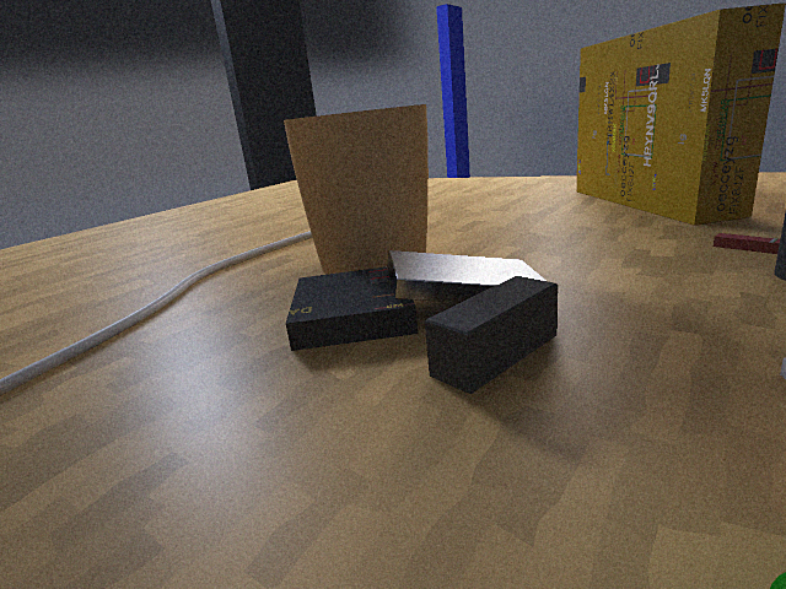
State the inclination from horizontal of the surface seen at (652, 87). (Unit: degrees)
90°.

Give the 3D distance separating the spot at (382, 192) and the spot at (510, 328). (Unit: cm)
14.2 centimetres.

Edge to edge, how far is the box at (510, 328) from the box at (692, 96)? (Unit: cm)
21.5 centimetres.

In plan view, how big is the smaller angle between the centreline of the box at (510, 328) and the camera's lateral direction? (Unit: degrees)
42°.

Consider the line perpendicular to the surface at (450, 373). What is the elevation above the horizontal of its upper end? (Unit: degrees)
0°.

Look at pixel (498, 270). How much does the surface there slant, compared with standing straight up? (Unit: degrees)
78°.

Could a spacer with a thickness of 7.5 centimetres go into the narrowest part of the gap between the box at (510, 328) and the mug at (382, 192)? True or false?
True.

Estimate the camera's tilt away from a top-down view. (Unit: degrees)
69°.

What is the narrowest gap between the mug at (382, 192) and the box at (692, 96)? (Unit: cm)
18.9 centimetres.

